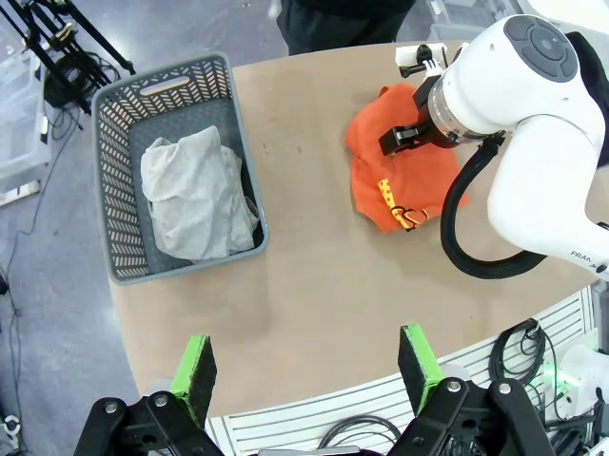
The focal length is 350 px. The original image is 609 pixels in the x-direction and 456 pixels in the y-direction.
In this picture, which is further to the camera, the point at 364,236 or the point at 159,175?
the point at 364,236

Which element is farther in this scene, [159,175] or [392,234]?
[392,234]

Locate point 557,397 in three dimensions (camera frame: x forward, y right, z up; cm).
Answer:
(61.9, 64.2, -42.8)

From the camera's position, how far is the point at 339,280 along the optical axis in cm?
54.5

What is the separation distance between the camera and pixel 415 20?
5.326 ft

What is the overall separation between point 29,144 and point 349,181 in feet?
6.01

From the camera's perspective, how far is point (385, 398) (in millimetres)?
662

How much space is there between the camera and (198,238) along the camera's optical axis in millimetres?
466

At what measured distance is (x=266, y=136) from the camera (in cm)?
57.0

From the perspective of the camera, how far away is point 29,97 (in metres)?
1.30

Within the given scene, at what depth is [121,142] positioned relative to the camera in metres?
0.52

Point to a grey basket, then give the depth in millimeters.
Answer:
[112, 142], 483 millimeters

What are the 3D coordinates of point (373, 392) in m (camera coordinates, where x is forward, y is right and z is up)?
(0.662, 0.149, -0.349)

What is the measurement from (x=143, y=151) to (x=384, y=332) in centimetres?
51.7

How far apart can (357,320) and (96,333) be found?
4.417 ft

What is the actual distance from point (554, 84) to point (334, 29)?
2.296ft

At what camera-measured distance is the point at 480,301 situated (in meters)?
0.55

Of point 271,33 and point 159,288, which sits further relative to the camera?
point 271,33
